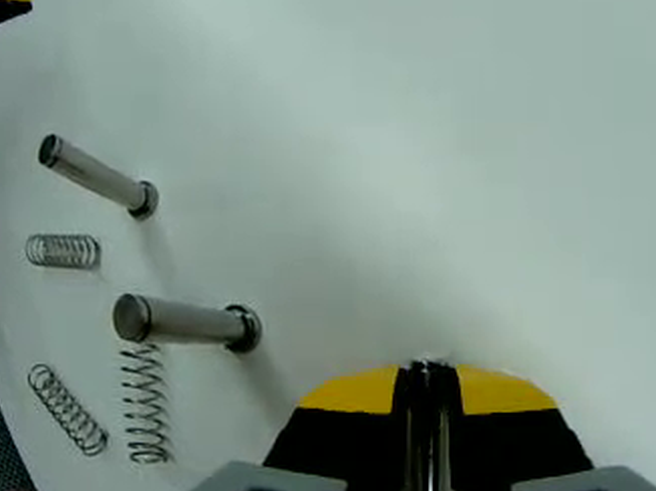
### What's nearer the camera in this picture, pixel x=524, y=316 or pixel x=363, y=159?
Pixel x=524, y=316 is closer to the camera.

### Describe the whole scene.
Two silver metal pins with flanged ends and three coil springs are grouped on the left of a plain white surface. A gripper with black and yellow fingertips reaches in from the bottom, and the right side of the surface is empty.

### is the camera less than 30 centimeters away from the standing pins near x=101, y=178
Yes

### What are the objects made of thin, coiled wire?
Metal springs

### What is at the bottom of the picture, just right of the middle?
Black and yellow gripper fingers

